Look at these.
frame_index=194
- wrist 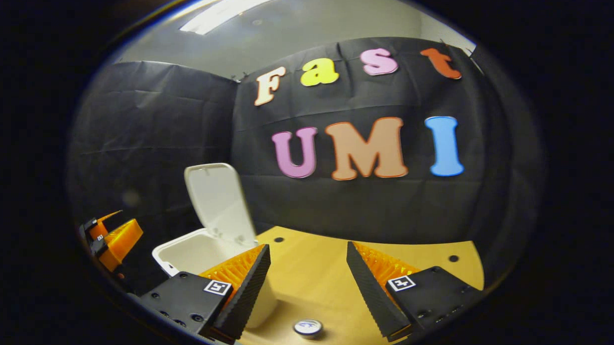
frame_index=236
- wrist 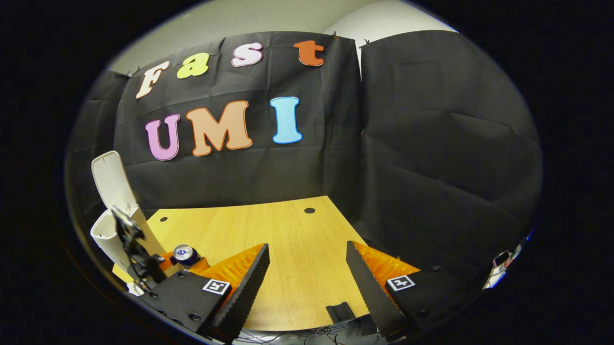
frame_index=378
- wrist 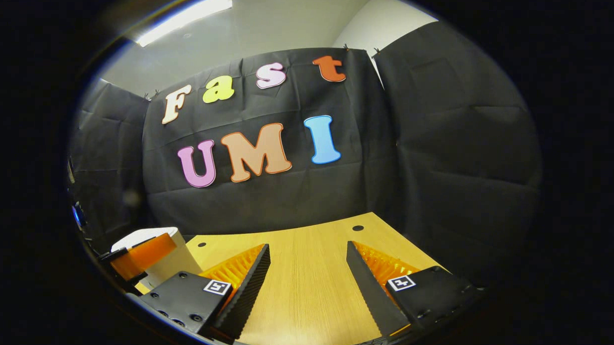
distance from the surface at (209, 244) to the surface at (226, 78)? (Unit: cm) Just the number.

117.1

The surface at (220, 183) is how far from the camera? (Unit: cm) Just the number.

84.0

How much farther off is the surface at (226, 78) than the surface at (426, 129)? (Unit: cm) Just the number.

16.2

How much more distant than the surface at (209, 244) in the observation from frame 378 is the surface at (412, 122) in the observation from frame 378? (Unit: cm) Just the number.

12.6

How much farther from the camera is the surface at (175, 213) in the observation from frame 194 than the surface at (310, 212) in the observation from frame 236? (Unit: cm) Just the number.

21.2

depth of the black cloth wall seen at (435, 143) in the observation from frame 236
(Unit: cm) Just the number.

52.5

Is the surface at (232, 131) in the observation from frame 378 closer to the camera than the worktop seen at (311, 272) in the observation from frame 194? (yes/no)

no

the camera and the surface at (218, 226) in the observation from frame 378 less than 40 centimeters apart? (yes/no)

no

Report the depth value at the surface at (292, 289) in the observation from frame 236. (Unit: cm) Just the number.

29.8

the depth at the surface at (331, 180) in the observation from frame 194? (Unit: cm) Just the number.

79.9

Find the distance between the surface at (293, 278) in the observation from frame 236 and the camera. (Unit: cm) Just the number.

34.0

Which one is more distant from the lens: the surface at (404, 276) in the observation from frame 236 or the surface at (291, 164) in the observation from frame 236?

surface at (291, 164) in the observation from frame 236

